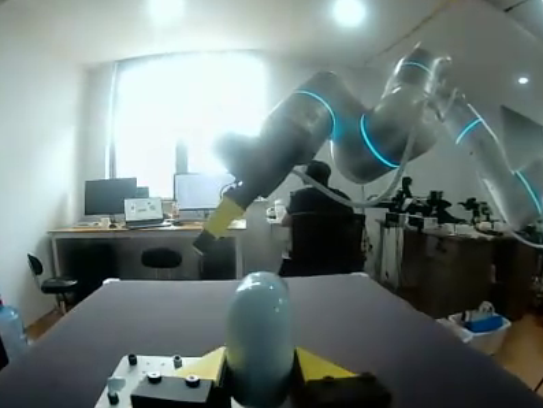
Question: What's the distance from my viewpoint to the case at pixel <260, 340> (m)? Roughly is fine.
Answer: 0.1 meters.

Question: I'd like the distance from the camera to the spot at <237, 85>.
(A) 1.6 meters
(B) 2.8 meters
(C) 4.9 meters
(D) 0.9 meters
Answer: B

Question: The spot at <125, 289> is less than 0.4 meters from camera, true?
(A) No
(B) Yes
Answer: A

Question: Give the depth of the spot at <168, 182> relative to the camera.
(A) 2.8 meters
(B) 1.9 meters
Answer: A

